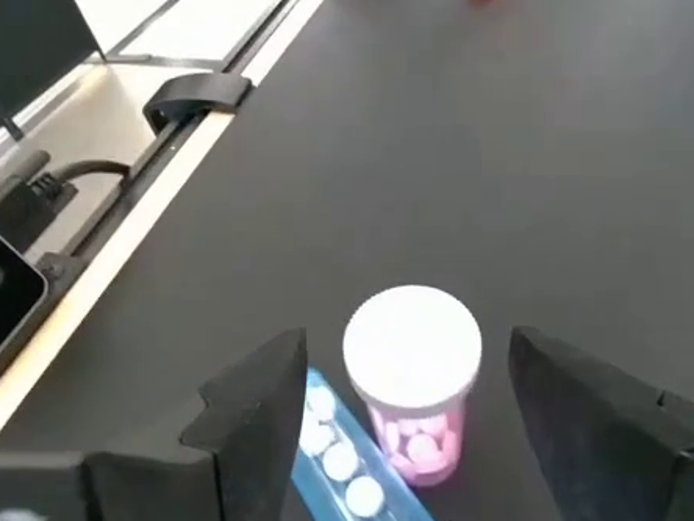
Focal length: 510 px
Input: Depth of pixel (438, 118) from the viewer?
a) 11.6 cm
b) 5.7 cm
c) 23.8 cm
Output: c
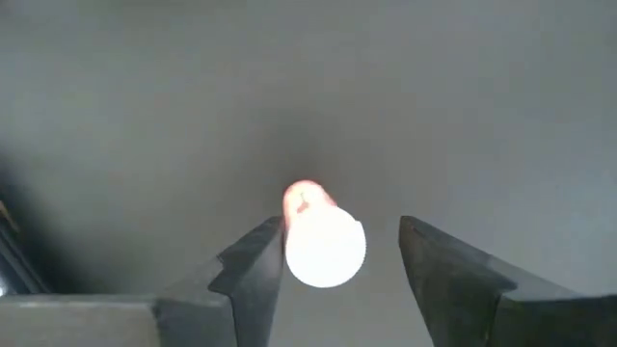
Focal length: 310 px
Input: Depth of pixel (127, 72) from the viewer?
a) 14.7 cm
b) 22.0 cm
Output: a
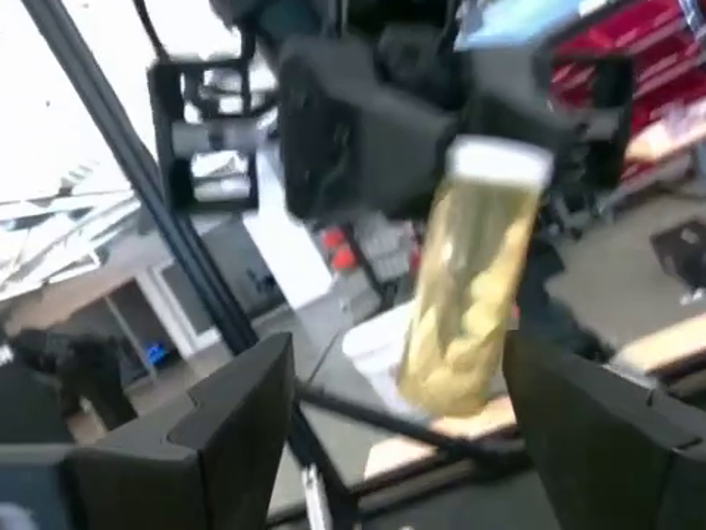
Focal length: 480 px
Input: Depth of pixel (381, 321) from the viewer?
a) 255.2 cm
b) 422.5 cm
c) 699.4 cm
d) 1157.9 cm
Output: a
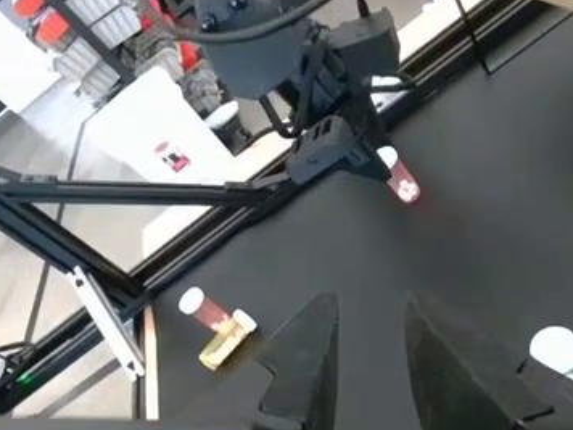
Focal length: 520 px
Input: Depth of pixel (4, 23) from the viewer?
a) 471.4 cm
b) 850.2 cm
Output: a
